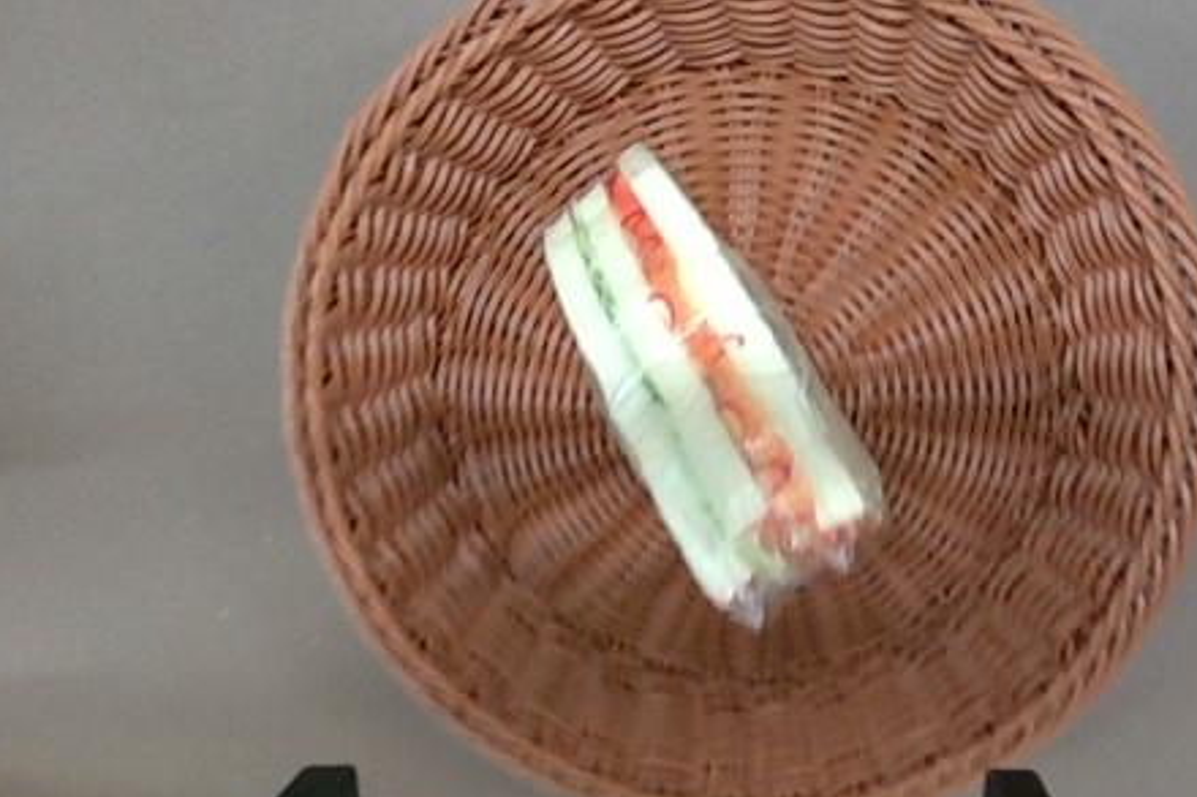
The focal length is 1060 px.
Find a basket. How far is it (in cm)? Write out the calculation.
Location: (1054, 594)
Endpoints: (328, 179), (1178, 562)
Size in pixels = sqrt((1178 - 328)^2 + (562 - 179)^2) = 932 px
Real size ≈ 28.7 cm
Distance from the camera = focal length * real size / size in pixels = 1060 * 28.7 / 932 = 32.6 cm
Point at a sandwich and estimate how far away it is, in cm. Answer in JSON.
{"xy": [700, 420], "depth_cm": 27.5}
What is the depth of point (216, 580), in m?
0.399
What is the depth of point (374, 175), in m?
0.312
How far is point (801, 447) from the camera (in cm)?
26.4
